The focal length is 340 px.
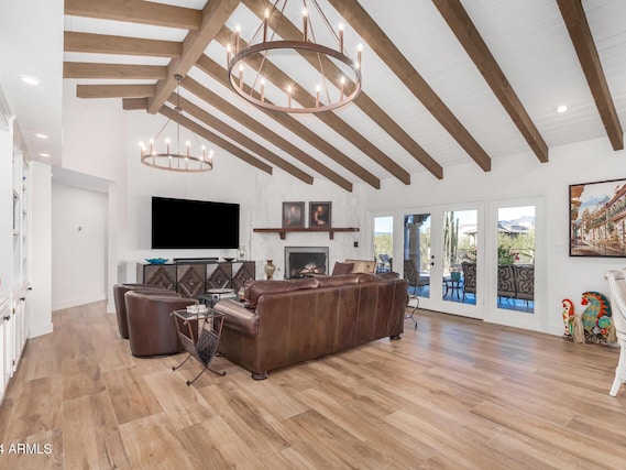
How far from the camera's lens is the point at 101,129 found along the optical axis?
600 centimetres

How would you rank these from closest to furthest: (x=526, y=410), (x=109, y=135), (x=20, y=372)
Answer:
(x=526, y=410)
(x=20, y=372)
(x=109, y=135)

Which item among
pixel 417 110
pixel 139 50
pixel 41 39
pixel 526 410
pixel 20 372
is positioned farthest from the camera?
pixel 417 110

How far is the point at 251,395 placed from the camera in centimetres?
286

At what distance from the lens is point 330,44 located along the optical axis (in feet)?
13.2

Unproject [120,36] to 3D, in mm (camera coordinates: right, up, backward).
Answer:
(-2169, 2238, -3984)

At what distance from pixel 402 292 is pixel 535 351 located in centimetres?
168

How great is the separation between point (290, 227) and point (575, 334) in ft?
18.3

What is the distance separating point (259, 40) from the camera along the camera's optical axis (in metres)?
4.23

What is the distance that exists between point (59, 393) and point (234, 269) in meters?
4.39

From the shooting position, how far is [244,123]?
6.10m

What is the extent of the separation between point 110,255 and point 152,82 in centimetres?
321

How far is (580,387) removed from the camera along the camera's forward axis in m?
2.97

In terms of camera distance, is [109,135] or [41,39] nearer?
[41,39]

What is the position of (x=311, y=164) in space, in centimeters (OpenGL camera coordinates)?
(-1, 145, -713)

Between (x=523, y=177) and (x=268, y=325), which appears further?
(x=523, y=177)

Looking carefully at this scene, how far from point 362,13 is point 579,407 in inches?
156

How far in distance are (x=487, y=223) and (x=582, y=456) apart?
4115mm

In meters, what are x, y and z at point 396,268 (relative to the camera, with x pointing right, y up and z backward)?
(1.75, -0.69, -7.13)

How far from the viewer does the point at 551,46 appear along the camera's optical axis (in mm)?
3302

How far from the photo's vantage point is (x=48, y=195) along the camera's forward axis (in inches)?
189

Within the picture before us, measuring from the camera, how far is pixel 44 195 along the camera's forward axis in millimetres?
4749

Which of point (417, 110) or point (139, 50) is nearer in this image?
point (139, 50)
